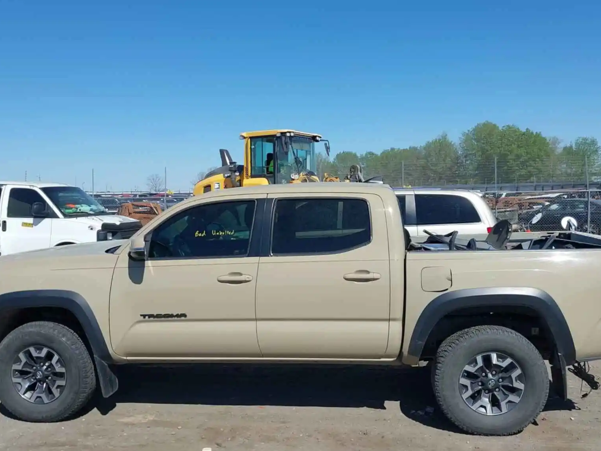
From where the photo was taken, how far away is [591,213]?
15.4 m

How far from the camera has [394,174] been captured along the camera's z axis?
86.6 feet

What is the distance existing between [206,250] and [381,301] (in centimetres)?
143

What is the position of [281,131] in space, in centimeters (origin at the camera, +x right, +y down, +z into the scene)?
(-47, -229, 1427)

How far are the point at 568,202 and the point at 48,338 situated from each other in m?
16.0

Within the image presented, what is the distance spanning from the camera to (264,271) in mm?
4478

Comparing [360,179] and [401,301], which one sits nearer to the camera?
[401,301]

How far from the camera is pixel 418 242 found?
18.6ft

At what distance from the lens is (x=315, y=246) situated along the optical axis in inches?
179

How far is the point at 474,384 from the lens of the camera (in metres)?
4.43

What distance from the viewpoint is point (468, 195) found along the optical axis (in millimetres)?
9526

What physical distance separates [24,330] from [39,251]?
2.48 feet

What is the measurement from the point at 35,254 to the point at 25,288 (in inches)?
17.9

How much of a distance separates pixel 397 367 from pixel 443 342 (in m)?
1.68

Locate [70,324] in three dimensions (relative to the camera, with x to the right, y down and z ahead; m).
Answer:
(-1.91, 0.82, 4.85)

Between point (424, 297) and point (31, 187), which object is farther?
point (31, 187)

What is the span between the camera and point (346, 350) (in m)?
4.44

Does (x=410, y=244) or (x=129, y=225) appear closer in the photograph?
(x=410, y=244)

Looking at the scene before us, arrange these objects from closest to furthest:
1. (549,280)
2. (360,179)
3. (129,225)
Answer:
1. (549,280)
2. (129,225)
3. (360,179)

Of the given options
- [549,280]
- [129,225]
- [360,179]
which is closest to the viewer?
[549,280]

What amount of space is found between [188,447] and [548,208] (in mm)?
14377

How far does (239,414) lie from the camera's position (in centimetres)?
492

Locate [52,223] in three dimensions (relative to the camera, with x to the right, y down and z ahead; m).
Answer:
(-4.80, -0.03, 11.28)
